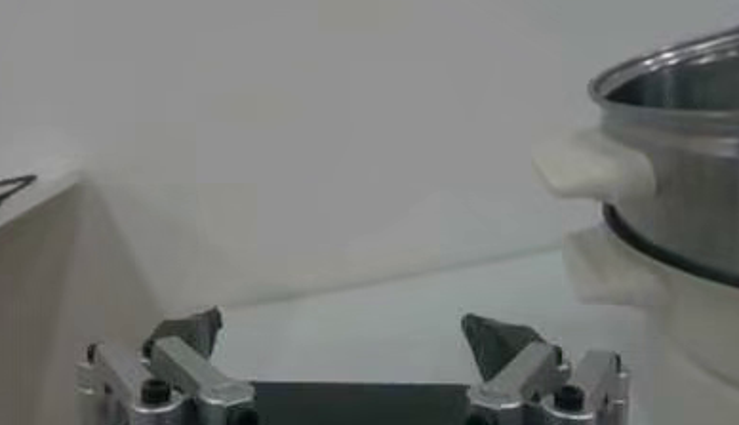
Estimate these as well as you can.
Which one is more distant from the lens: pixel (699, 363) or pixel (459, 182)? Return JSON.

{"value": "pixel (459, 182)"}

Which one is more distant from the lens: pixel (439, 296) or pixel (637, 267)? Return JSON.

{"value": "pixel (439, 296)"}

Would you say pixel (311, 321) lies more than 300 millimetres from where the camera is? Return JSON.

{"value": true}

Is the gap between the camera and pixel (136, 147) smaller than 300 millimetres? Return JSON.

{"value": false}

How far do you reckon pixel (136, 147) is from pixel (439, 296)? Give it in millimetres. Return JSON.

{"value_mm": 382}

